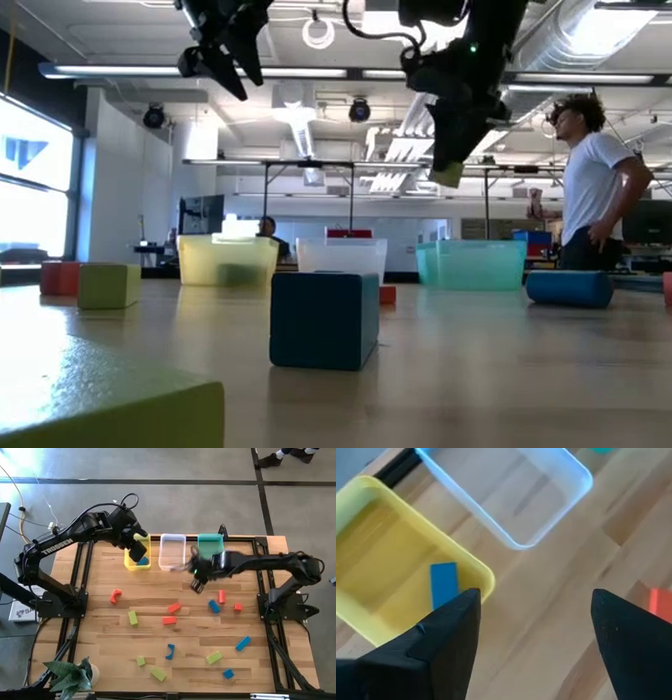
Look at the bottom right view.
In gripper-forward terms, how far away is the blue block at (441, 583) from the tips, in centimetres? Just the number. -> 20.1
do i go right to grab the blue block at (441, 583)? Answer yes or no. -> no
